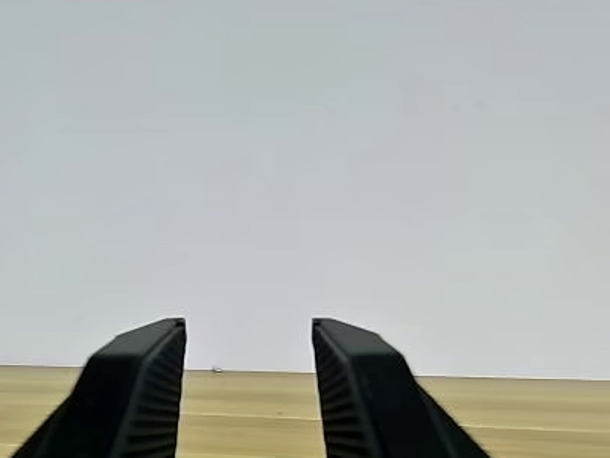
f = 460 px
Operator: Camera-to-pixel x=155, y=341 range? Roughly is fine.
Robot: Pixel x=155, y=341 sits about 74 mm away.
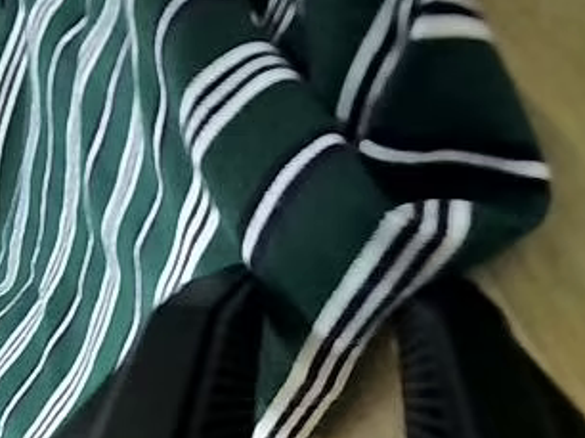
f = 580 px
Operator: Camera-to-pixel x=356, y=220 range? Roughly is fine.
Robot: Pixel x=356, y=220 sits about 75 mm away.
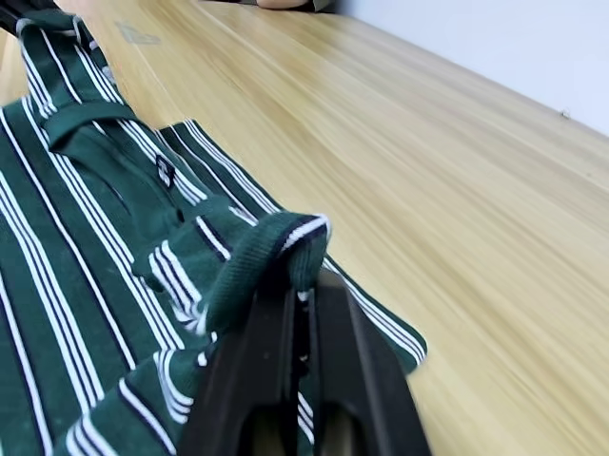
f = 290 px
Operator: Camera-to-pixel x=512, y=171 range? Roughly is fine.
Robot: Pixel x=512, y=171 sits about 358 mm away.
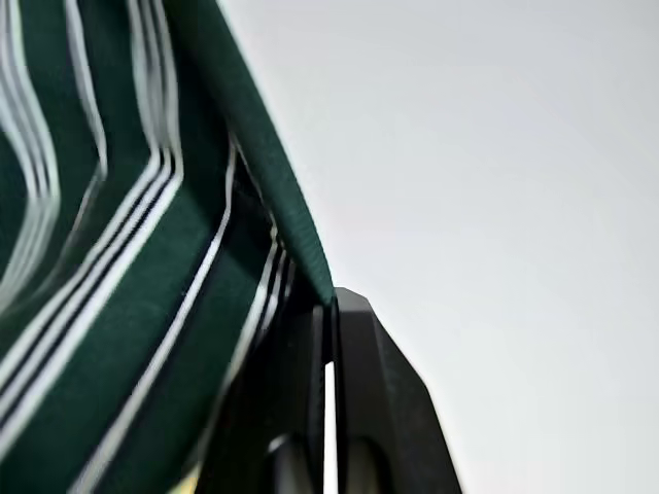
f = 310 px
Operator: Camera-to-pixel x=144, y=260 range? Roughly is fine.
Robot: Pixel x=144, y=260 sits about 89 mm away.
